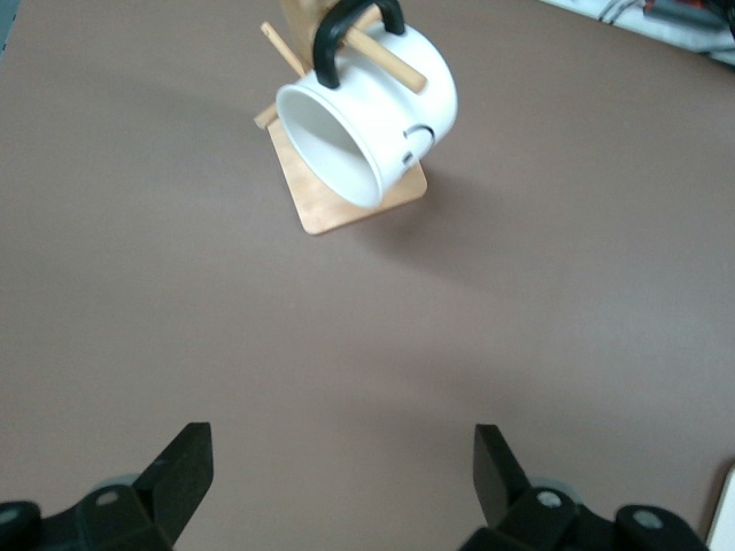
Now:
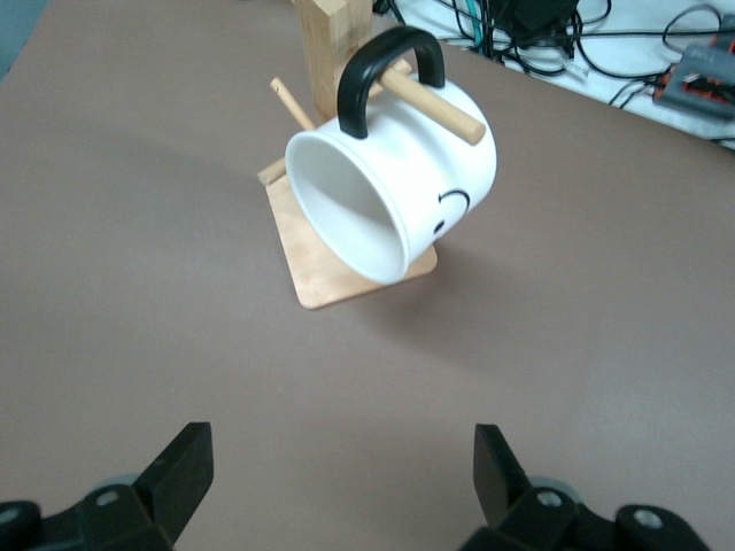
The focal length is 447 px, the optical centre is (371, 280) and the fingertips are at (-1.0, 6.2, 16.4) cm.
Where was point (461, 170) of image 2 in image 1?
[420, 109]
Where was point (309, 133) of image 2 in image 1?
[292, 86]
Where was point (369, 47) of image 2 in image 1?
[335, 9]
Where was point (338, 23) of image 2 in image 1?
out of view
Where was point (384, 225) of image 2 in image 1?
[365, 159]
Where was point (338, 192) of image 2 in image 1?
[324, 133]
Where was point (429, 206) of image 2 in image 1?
[397, 143]
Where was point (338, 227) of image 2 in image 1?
[328, 164]
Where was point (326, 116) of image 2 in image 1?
[308, 64]
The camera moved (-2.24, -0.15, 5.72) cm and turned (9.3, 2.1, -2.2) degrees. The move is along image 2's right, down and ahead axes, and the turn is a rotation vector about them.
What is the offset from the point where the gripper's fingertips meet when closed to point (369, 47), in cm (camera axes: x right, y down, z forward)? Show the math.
Same point in image 1: (335, 9)
Lens distortion: small
Corrected for the turn = (335, 9) rotated by (-9.3, -2.1, 2.2) degrees = (330, 98)
Parallax in y = 98 - 47 = 51 px
Pixels from centre = 98 - 280 = -182 px
Depth = (focal length * move down - pixels from centre * move ahead) / parallax = (447 * (-0.15) - (-182) * 5.72) / 51 = (-67.05 - (-1041.04)) / 51 = 973.99 / 51 = 19.1 cm
Right of the camera = (x - centre x) * depth / focal length = (369 - 371) * 19.1 / 447 = -0.1 cm
Down from the camera = (y - centre y) * depth / focal length = (47 - 280) * 19.1 / 447 = -10.0 cm
From the fingertips = (right, down, depth) - fingertips = (-0.1, -10.0, 19.1) - (-1.0, 6.2, 16.4) = (0.9, -16.2, 2.7) cm
Between the fingers? no
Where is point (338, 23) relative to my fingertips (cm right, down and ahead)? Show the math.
Same point in image 1: out of view, so can't triangulate
Estimated depth ~ 18.6 cm
Right of the camera = (x - centre x) * depth / focal length = (338 - 371) * 18.6 / 447 = -1.4 cm
Down from the camera = (y - centre y) * depth / focal length = (23 - 280) * 18.6 / 447 = -10.7 cm
From the fingertips = (right, down, depth) - fingertips = (-1.4, -10.7, 18.6) - (-1.0, 6.2, 16.4) = (-0.4, -16.9, 2.2) cm
Between the fingers? no
